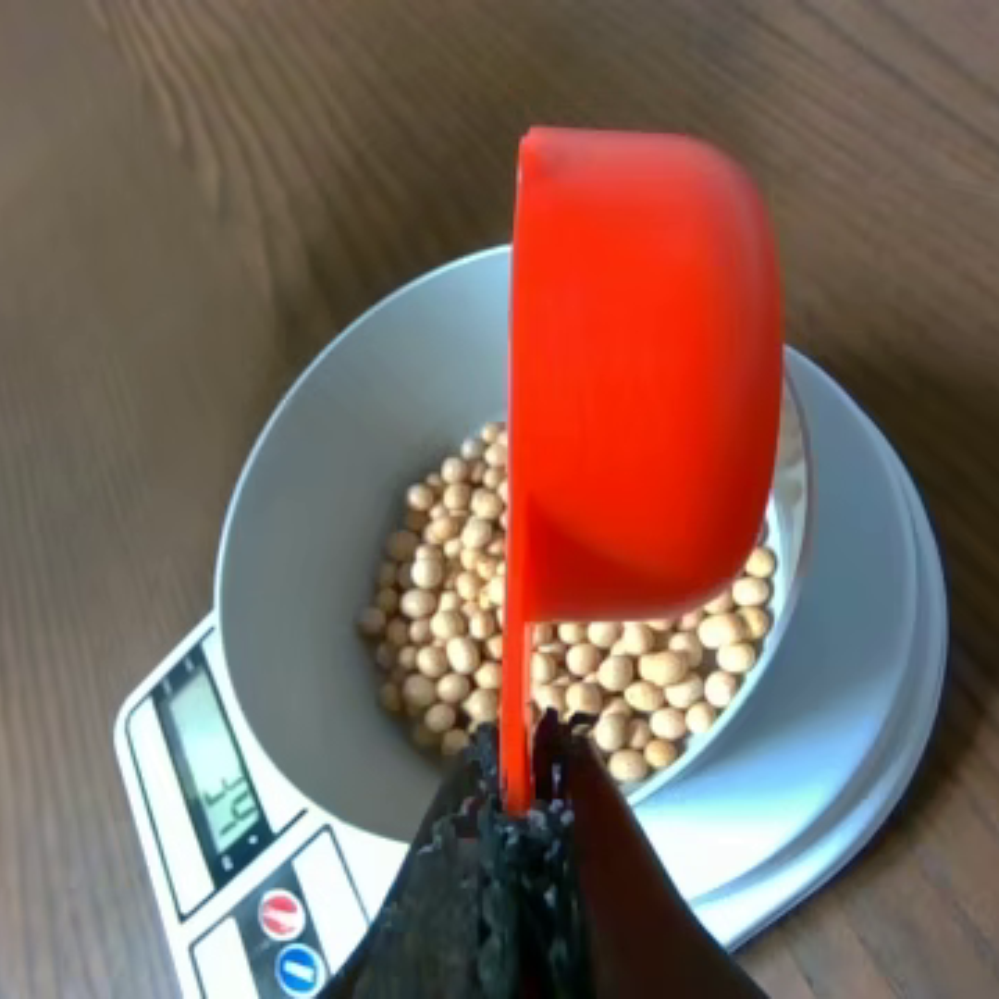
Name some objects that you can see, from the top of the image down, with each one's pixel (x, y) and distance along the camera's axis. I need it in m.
white bowl: [317, 498]; 0.204 m
beige soybean: [720, 631]; 0.174 m
beige soybean: [462, 653]; 0.192 m
beige soybean: [664, 667]; 0.172 m
beige soybean: [614, 672]; 0.175 m
beige soybean: [720, 689]; 0.169 m
beige soybean: [609, 731]; 0.171 m
white digital kitchen scale: [259, 892]; 0.227 m

